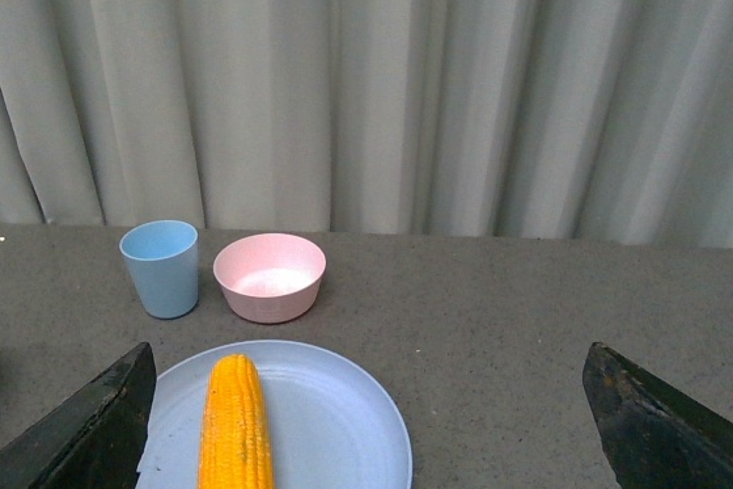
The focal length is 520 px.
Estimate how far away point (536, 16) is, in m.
0.588
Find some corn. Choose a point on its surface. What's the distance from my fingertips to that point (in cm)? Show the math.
Where the fingertips would meet: at (357, 356), depth ≈ 10.0 cm
Corn: at (234, 484), depth ≈ 33.0 cm
Ahead = object depth - fingertip depth = 33.0 - 10.0 = 23.0 cm
Right of the fingertips ≈ -6.0 cm
Down from the fingertips ≈ 13.4 cm
Distance = sqrt(ahead^2 + right^2 + down^2) = sqrt(23.0^2 + (-6.0)^2 + 13.4^2) = 27.3 cm
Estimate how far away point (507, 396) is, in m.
0.457
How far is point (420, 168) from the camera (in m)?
0.686
